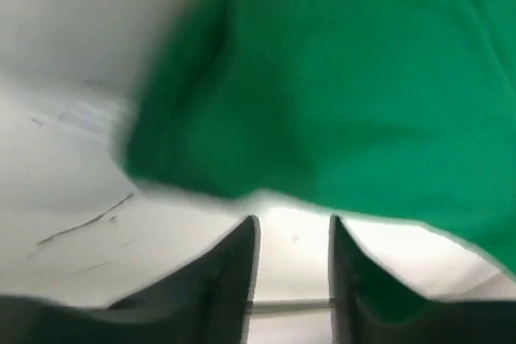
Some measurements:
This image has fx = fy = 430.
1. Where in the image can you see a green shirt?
column 395, row 73
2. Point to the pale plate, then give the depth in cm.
I can't tell, because I don't see any pale plate.
